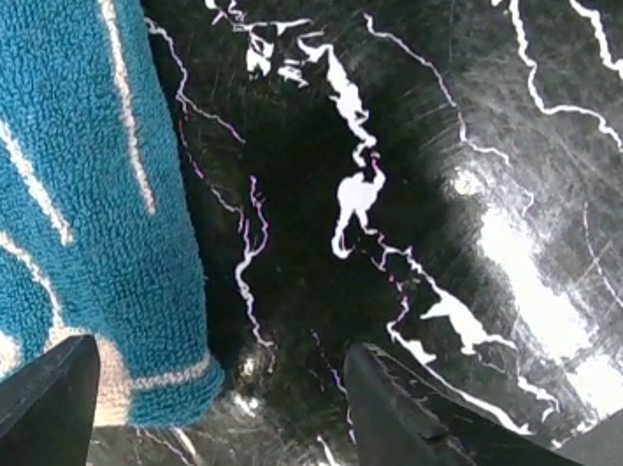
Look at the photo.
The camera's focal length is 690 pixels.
**Camera distance of pixel [583, 65] in mm?**
161 mm

**Tell me how far into the scene pixel [622, 84] sits, measured from the camera. Measure in mm.**
161 mm

**From pixel [583, 65], how far is pixel [230, 81] in mm?**
80 mm

**How far does pixel [230, 81] lie from the point of view of this shot in mm?**
169 mm

